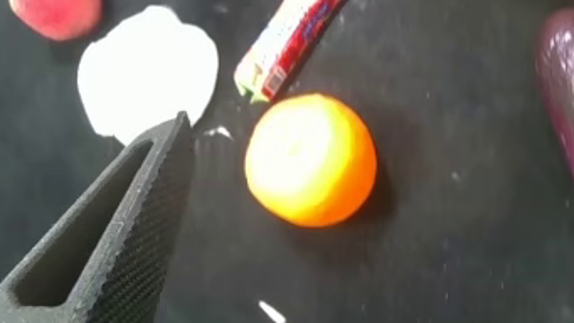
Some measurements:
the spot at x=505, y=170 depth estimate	28.7 centimeters
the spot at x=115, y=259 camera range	8.9 centimeters
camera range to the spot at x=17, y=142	50.3 centimeters
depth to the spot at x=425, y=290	29.0 centimeters
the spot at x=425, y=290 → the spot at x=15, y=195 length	35.6 centimeters
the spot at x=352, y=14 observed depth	37.0 centimeters
